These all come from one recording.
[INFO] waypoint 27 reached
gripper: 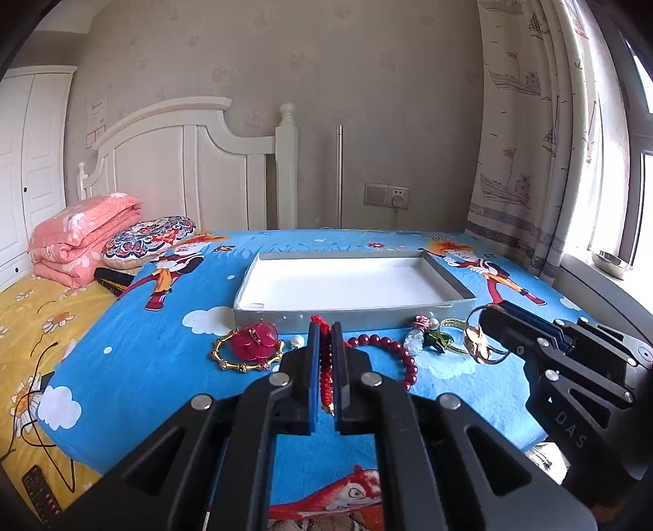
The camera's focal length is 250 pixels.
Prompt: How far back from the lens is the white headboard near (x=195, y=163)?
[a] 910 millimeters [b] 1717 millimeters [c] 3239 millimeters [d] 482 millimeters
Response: a

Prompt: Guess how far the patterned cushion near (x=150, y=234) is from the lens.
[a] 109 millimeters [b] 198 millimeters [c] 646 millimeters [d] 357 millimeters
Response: c

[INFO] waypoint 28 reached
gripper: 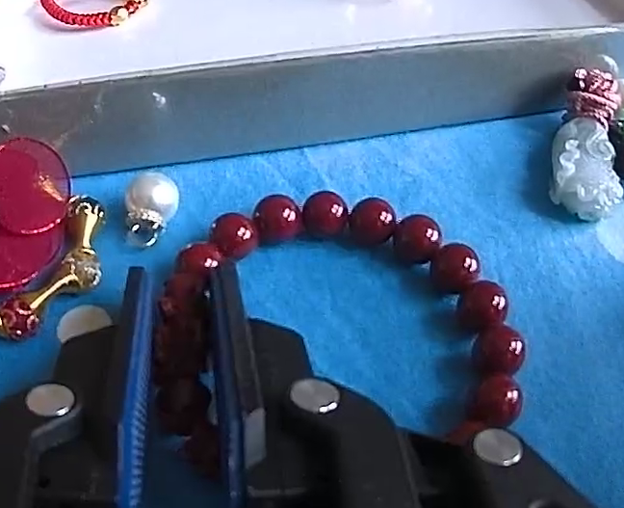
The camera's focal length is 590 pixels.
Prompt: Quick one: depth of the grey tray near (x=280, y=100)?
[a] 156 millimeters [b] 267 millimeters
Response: a

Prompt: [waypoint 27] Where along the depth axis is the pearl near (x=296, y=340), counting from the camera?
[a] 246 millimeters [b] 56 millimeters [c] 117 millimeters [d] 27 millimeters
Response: a

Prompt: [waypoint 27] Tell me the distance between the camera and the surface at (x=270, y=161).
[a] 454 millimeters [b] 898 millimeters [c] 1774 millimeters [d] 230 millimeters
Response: b

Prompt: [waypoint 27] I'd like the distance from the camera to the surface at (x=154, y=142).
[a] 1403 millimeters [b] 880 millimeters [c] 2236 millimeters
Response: b

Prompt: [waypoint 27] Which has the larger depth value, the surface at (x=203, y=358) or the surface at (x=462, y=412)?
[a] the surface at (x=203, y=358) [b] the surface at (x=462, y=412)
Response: a

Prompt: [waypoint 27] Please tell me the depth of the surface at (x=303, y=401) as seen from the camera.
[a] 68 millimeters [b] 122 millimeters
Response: a

